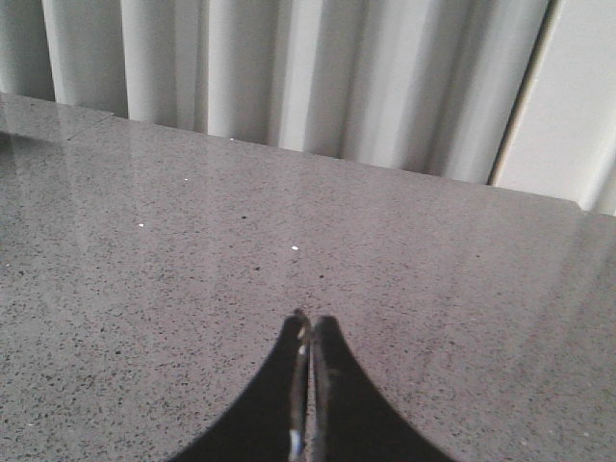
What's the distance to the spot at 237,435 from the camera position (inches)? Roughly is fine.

about 3 inches

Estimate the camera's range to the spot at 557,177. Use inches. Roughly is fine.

about 25 inches

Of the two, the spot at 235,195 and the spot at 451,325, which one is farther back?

the spot at 235,195

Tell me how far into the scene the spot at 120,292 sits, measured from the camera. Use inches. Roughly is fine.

about 15 inches

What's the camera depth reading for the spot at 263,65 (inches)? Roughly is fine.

about 26 inches

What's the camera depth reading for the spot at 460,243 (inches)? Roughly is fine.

about 20 inches

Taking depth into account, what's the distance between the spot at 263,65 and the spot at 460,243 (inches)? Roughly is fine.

about 15 inches

